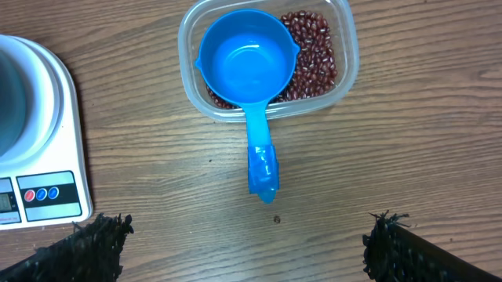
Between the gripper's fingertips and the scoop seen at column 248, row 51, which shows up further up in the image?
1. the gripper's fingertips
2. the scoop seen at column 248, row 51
2.

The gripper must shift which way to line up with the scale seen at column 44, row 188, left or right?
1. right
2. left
2.

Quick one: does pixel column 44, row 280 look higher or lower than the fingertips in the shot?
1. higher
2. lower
2.

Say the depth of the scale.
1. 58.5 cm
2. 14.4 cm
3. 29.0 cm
3.

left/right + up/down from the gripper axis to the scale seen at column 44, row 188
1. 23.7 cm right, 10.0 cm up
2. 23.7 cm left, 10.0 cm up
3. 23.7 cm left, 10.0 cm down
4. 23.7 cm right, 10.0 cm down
3.

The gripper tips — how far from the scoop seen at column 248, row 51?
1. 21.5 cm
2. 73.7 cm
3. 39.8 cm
1.

